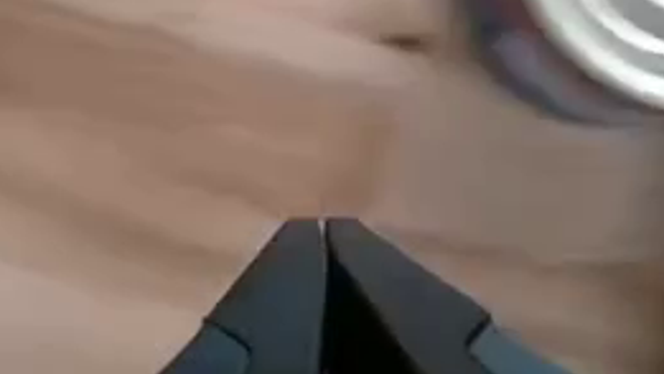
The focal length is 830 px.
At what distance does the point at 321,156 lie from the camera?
220 millimetres

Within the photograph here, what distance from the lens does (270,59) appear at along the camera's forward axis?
21.9 cm

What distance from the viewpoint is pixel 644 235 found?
24.0 centimetres

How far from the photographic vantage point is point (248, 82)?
0.22 m

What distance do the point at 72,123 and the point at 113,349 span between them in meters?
0.06

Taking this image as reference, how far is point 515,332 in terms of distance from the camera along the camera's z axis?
229mm

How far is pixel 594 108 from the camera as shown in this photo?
8.65 inches

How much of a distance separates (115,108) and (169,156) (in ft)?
0.06

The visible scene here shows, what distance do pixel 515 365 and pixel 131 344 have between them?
0.502ft

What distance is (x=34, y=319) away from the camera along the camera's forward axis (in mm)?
200

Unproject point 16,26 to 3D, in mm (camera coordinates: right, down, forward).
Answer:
(-82, -41, 204)

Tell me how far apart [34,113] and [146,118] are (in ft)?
0.09

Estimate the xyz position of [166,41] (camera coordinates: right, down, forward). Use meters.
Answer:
(-0.044, -0.038, 0.213)

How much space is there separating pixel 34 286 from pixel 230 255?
0.05m

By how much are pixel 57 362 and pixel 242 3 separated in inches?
4.09

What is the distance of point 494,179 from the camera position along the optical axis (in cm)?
23.1

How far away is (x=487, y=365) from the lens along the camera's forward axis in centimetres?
6.9

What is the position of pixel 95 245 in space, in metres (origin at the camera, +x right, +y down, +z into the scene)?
(-0.060, 0.015, 0.205)
